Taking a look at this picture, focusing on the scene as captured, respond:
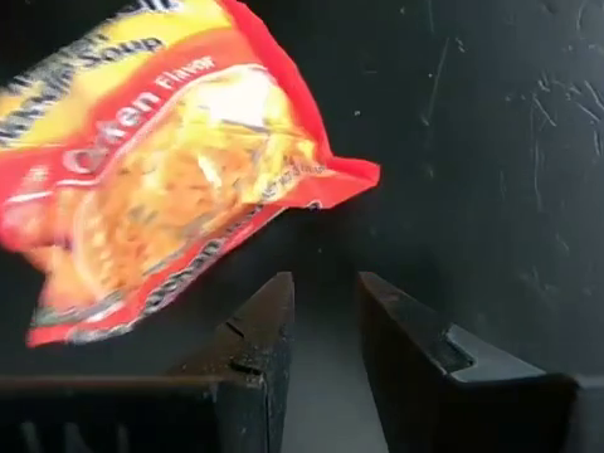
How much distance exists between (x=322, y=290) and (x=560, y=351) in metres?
0.10

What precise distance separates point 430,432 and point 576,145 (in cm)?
15.8

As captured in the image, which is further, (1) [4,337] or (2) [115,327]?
(1) [4,337]

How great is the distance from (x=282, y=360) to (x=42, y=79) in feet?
0.41

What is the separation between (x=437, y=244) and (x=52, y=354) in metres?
0.17

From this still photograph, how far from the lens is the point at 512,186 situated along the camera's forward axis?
0.564 feet

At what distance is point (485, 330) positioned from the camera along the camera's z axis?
17.1cm

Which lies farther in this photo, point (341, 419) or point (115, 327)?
point (341, 419)

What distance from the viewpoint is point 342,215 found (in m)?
0.17

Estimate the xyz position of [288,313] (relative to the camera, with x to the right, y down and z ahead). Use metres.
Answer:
(-0.003, 0.018, 0.085)

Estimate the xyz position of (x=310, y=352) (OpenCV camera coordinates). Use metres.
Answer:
(0.003, 0.053, 0.171)

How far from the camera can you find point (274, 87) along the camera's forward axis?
0.14 m

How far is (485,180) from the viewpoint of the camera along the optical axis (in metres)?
0.17

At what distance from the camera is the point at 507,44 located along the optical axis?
173mm

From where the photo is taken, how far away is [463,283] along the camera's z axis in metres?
0.17

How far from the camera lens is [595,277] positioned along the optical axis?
171 mm

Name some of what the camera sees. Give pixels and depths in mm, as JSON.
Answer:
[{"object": "orange packet", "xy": [157, 164], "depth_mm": 131}]
